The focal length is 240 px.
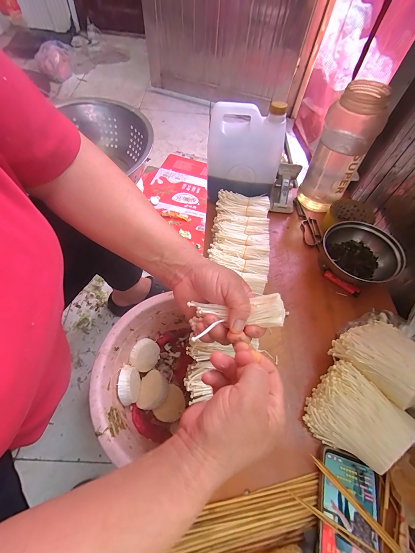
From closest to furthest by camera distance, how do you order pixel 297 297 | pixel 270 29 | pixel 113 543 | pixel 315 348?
pixel 113 543
pixel 315 348
pixel 297 297
pixel 270 29

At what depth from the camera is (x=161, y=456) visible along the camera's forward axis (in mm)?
191

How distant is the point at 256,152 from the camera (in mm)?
533

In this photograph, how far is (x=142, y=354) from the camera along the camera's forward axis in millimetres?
627

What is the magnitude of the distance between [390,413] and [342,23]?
1.899m

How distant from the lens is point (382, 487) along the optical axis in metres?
0.337

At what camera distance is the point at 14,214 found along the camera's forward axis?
215mm

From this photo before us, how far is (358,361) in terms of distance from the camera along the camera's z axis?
35.6 centimetres

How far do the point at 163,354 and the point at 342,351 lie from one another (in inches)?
18.55

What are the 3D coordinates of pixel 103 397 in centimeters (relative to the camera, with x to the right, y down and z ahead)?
(-21.2, 24.7, 49.7)

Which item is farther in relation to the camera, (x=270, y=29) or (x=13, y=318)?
(x=270, y=29)

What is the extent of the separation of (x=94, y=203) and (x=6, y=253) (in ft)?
0.366

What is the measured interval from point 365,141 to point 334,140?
74 millimetres

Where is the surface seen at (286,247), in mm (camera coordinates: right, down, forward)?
(188, -69, 578)

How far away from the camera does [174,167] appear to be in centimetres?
117.1

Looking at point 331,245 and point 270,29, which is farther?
point 270,29

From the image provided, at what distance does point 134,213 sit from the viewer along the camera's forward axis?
0.291m

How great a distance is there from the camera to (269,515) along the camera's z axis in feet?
1.061

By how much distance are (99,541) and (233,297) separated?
0.664 ft

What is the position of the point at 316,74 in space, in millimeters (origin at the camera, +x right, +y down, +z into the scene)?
(558, -1037, 1252)

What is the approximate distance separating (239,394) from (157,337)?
54.0 cm

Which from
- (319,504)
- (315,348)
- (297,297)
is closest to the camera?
(319,504)

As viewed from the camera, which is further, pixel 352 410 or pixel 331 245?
pixel 331 245
